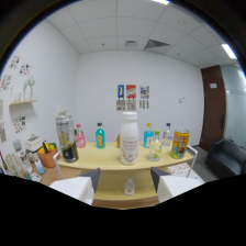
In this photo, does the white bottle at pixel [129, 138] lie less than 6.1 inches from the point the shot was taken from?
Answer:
no
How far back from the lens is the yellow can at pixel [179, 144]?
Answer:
The yellow can at pixel [179, 144] lies at roughly 10.2 inches from the camera.
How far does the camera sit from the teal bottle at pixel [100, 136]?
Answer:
Along the camera's viewing axis, the teal bottle at pixel [100, 136] is 14.0 inches out.
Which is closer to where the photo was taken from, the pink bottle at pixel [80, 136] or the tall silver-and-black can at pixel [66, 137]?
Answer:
Between the pink bottle at pixel [80, 136] and the tall silver-and-black can at pixel [66, 137], the one that comes first in depth is the tall silver-and-black can.
